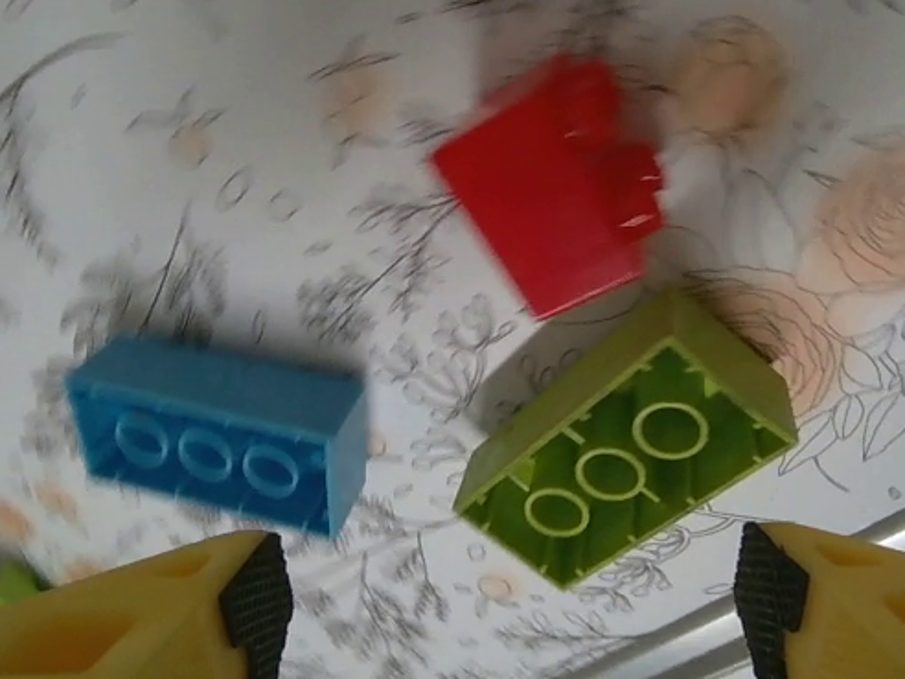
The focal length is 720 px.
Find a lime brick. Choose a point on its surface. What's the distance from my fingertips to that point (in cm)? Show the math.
Where the fingertips would meet: at (513, 558), depth ≈ 9.3 cm
Lime brick: at (628, 442), depth ≈ 13.6 cm
Forward = object depth - fingertip depth = 13.6 - 9.3 = 4.3 cm
Right of the fingertips ≈ 2.2 cm
Down from the fingertips ≈ -0.6 cm
Distance = √(forward² + right² + down²) = √(4.3² + 2.2² + (-0.6)²) = 4.9 cm
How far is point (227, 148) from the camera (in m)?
0.147
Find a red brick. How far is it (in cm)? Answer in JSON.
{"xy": [554, 203], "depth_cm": 10.3}
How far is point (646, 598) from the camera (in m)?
0.185
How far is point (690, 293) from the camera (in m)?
0.140
